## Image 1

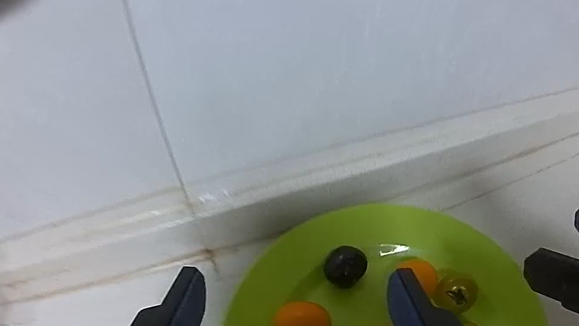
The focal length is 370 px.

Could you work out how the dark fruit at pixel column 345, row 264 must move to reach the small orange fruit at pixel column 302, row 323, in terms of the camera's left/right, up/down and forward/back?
Left 2.9 cm, down 3.0 cm, back 2.9 cm.
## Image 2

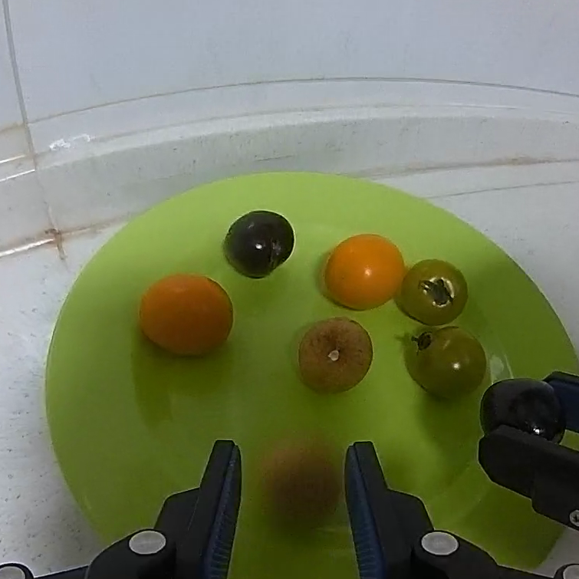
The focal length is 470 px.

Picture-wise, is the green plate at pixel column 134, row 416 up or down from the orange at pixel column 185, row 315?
Down.
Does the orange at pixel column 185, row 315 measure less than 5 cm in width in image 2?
Yes.
